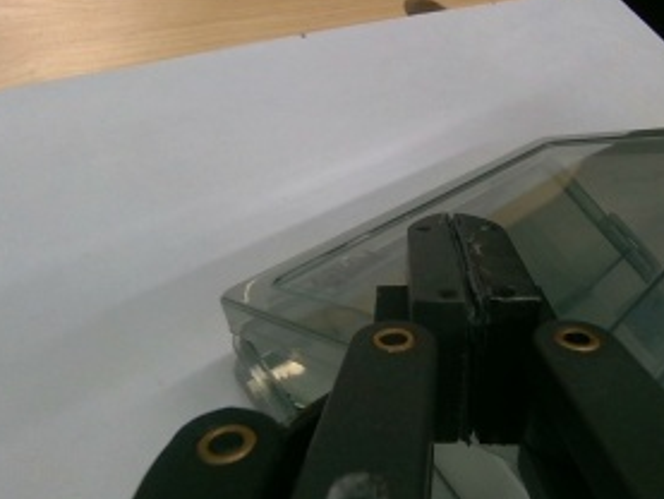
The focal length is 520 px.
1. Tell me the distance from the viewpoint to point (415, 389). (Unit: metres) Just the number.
0.063
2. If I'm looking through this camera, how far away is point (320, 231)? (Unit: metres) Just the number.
0.257
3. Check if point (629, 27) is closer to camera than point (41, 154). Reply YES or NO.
NO.
